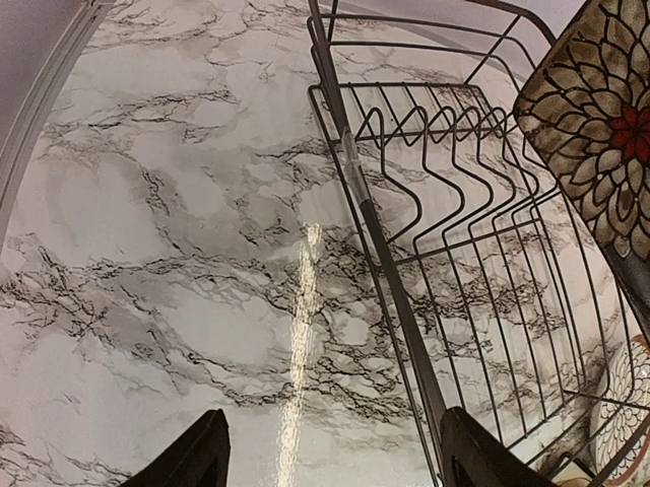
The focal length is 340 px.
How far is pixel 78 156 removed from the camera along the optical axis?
21.9 cm

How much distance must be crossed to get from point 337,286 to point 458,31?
36.1 centimetres

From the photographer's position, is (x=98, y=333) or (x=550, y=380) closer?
(x=98, y=333)

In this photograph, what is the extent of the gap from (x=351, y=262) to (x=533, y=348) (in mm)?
212

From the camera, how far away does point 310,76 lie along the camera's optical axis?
289 millimetres

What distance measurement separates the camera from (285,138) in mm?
269

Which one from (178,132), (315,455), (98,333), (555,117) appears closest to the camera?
(555,117)

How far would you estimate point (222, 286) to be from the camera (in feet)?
0.765

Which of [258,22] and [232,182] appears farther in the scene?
[258,22]

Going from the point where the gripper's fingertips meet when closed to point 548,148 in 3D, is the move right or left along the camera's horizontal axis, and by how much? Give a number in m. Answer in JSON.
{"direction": "right", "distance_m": 0.115}

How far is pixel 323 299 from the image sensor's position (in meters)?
0.251

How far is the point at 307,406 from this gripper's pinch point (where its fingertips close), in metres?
0.151

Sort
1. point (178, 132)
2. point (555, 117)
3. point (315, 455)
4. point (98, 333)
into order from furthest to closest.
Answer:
point (178, 132) > point (315, 455) > point (98, 333) > point (555, 117)

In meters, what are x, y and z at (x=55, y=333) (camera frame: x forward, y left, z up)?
(0.191, 0.202, -0.060)

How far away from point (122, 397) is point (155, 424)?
0.101 feet

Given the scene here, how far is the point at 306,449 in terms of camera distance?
22.3cm

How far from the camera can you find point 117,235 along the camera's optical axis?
0.218 m

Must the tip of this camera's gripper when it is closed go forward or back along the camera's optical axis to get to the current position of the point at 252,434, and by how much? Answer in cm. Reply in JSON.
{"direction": "forward", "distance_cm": 12.3}

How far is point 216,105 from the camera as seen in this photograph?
259mm

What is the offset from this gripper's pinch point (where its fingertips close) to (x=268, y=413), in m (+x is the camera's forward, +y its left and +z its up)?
(0.130, 0.045, -0.062)

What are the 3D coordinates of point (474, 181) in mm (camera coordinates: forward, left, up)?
(315, -142, 69)

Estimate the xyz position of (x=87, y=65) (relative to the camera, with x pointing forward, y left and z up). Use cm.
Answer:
(23.4, 22.8, 17.4)

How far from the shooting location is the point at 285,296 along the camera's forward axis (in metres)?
0.244

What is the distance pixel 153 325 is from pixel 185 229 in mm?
72

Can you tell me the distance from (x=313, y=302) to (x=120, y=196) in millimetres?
168

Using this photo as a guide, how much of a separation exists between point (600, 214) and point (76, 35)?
0.483m

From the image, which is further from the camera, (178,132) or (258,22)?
(258,22)
